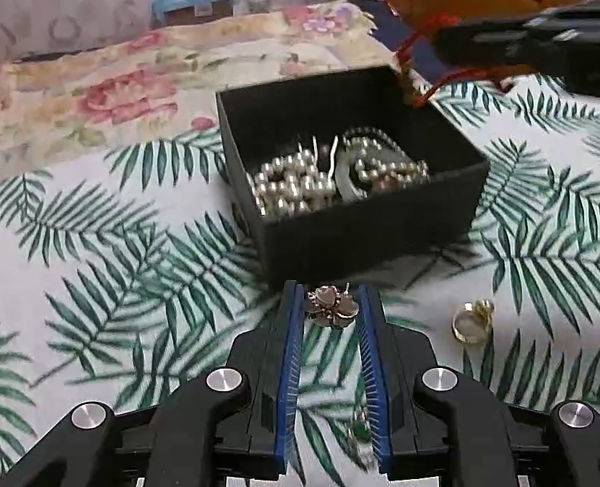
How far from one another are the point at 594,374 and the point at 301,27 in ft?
4.289

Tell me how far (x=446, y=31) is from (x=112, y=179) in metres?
0.255

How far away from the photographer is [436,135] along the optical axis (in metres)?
0.266

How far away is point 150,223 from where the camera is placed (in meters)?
0.278

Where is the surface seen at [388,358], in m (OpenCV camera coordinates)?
(0.018, 0.024, 0.090)

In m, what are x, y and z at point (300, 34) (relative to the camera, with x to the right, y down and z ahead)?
(-0.006, -0.621, 1.228)

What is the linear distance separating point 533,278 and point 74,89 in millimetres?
1190

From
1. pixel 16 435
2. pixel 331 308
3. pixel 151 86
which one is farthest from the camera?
pixel 151 86

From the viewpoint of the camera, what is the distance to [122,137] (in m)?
0.864

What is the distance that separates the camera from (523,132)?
339mm

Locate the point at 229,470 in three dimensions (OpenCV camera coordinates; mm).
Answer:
(-13, 42, 74)

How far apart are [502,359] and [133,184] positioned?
26.4cm

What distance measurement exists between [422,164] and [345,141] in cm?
6.4

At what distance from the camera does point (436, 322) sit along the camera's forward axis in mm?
224

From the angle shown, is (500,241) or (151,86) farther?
(151,86)

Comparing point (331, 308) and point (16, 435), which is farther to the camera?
point (16, 435)

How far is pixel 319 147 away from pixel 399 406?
242mm

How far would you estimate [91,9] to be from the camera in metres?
1.647

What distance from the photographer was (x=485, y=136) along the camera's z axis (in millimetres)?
335

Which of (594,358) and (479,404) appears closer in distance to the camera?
(479,404)

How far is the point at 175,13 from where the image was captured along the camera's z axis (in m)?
1.641

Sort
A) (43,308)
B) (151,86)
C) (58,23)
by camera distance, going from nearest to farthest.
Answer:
(43,308), (151,86), (58,23)

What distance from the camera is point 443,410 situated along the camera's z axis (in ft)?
0.247
